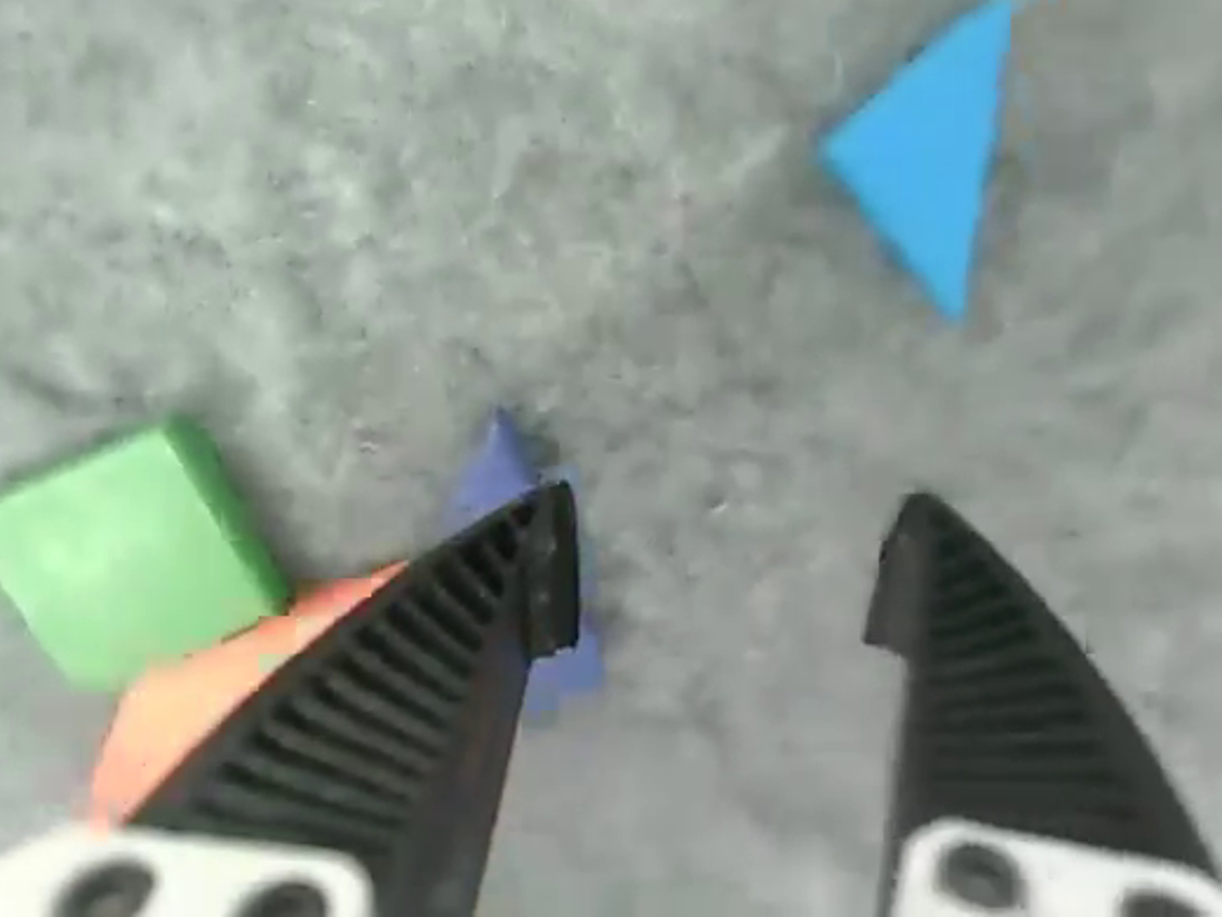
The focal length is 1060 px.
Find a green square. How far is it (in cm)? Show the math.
Location: (118, 553)
Edges: (77, 457), (173, 656)
Size in the image = sqrt((173 - 77)^2 + (656 - 457)^2) = 221 px
True size: about 3.5 cm
Depth = focal length * true size / size in the image = 1060 * 3.5 / 221 = 16.8 cm
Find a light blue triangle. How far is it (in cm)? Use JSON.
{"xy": [931, 165], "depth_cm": 16.0}
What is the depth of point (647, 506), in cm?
18.2
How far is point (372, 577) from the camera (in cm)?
17.8
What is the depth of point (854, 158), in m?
0.160
